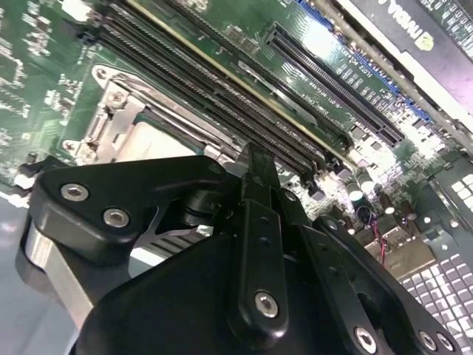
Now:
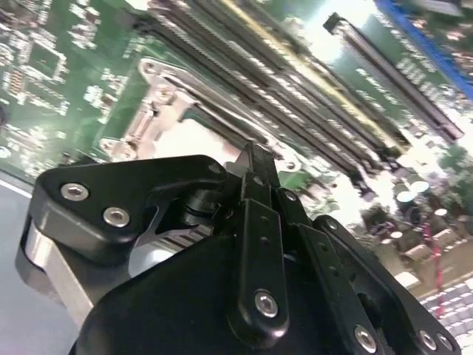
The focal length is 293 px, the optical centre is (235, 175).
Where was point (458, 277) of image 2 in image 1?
[406, 273]
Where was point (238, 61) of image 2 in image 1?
[184, 67]
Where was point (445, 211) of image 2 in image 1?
[393, 210]
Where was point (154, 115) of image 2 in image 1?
[110, 118]
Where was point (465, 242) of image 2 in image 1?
[414, 239]
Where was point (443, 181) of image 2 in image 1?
[392, 181]
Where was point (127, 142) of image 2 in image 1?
[87, 143]
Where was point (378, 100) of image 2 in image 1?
[322, 104]
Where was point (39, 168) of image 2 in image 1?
[8, 168]
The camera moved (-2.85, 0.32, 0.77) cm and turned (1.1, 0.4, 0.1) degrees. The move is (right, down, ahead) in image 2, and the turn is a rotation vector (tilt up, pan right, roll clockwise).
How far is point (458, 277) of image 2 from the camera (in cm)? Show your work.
Same point in image 1: (406, 273)
Lens distortion: small
Without the rotation = (406, 273) rotated by (-1.1, -0.4, -0.1) degrees = (405, 279)
Shift in x = 405 - 458 = -53 px
Pixels from centre = 405 - 235 = 170 px
Depth = (focal length · move right - pixels from centre · move ahead) / shift = (293 · (-2.85) - 170 · 0.77) / (-53) = (-835.05 - 130.9) / (-53) = -965.95 / (-53) = 18.2 cm
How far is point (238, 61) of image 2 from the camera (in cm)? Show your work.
Same point in image 1: (184, 67)
Lens distortion: small
Without the rotation = (184, 67) rotated by (-1.1, -0.4, -0.1) degrees = (182, 73)
Shift in x = 182 - 238 = -56 px
Pixels from centre = 182 - 235 = -53 px
Depth = (focal length · move right - pixels from centre · move ahead) / shift = (293 · (-2.85) - (-53) · 0.77) / (-56) = (-835.05 - (-40.81)) / (-56) = -794.24 / (-56) = 14.2 cm
